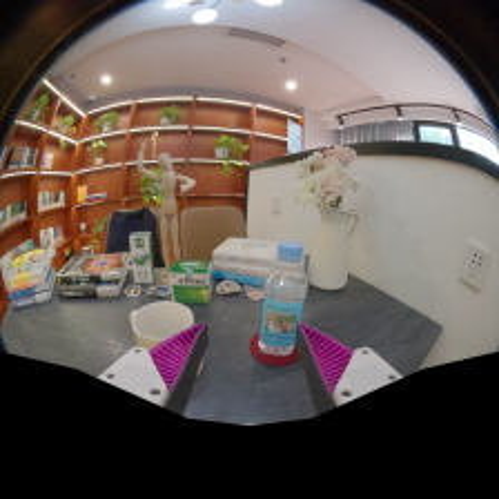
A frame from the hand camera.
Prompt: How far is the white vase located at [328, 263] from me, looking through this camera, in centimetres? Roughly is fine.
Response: 46

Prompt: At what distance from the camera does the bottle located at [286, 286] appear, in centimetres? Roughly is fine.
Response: 23

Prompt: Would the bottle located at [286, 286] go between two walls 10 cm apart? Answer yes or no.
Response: Yes.

